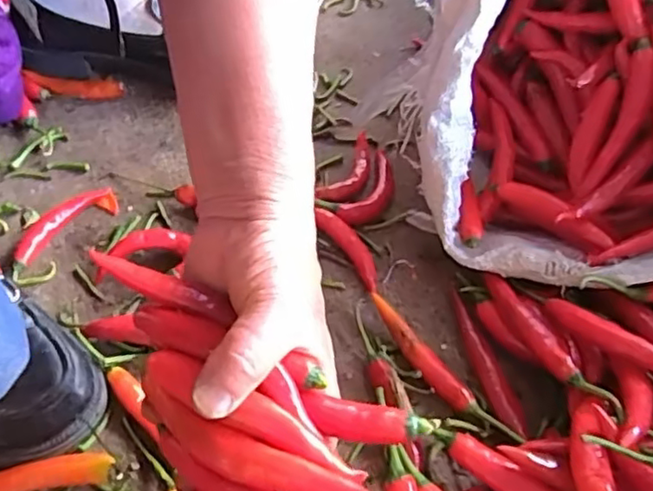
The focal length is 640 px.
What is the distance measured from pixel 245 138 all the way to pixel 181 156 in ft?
0.82

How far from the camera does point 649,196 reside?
454 mm

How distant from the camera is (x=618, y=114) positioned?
45.2 cm

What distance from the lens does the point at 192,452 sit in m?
0.27

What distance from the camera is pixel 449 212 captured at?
0.44 metres

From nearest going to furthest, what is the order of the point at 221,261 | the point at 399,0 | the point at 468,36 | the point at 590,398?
the point at 221,261 → the point at 590,398 → the point at 468,36 → the point at 399,0

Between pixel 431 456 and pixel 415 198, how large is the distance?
0.21m

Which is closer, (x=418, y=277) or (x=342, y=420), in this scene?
(x=342, y=420)

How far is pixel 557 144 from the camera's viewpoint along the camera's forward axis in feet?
1.59

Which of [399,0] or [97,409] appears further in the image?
[399,0]

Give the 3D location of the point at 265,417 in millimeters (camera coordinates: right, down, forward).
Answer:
(-25, 70, 258)

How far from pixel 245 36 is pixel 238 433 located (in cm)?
17.3

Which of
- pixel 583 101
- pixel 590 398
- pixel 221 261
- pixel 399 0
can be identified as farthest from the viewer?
pixel 399 0

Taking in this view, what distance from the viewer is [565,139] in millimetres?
480

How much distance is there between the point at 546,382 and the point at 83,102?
0.43m

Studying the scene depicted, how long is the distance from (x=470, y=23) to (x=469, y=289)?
179 mm

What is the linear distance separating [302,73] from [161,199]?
0.729ft

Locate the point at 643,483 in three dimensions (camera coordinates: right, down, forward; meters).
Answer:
(0.172, 0.129, 0.347)

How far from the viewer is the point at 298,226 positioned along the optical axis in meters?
0.30

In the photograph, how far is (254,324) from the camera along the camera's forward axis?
0.26 metres

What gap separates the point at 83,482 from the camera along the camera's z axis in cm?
36.5

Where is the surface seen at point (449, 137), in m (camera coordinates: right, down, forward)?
(0.085, -0.074, 0.439)

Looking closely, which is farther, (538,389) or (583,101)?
(583,101)
